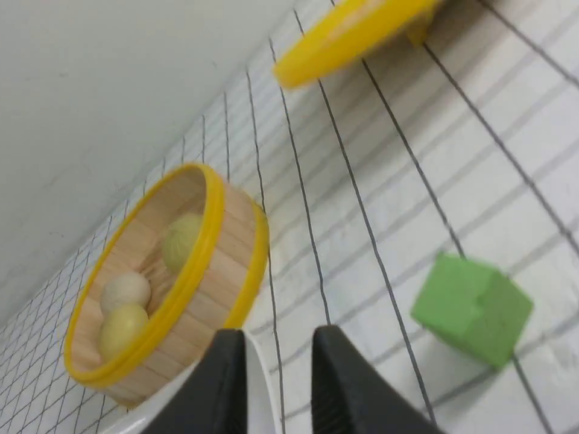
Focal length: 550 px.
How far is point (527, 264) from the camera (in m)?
0.271
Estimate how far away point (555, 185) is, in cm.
28.0
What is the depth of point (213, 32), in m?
0.736
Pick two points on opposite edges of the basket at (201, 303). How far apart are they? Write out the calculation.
Physical size ≈ 20.6 cm
Edges: (99, 390), (241, 190)
Size in pixels = √((241 - 99)² + (390 - 190)²) = 245 px
